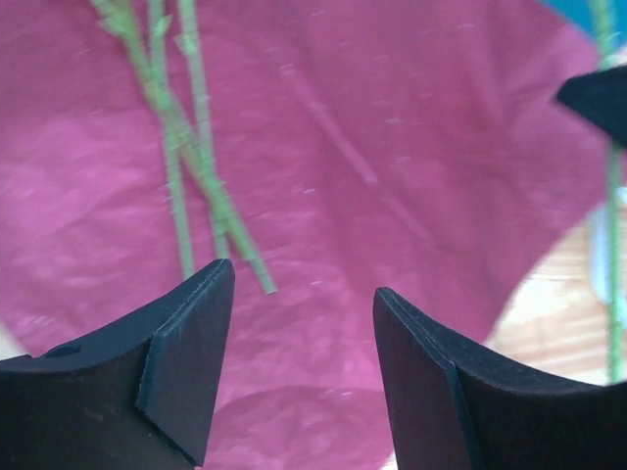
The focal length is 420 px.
Which has more distance from the camera: pixel (x=474, y=39) or pixel (x=66, y=164)? Format: JSON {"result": "pixel (x=474, y=39)"}
What depth would a depth sensor at the camera report for pixel (x=407, y=166) (millimetres)? Format: JSON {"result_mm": 369}
From this vantage point, how far off is pixel (x=407, y=262) (millimetres)? Format: JSON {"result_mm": 346}
So which is further, pixel (x=194, y=440) or pixel (x=131, y=104)? Format: JSON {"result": "pixel (x=131, y=104)"}
